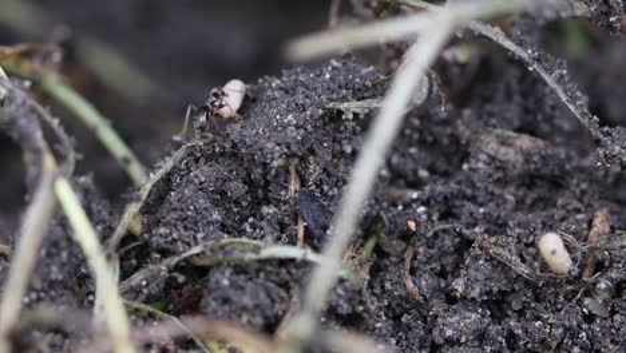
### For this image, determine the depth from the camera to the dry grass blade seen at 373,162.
7 cm from the camera.

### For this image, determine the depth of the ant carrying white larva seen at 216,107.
8 cm from the camera.

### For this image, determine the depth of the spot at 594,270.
8 cm from the camera.

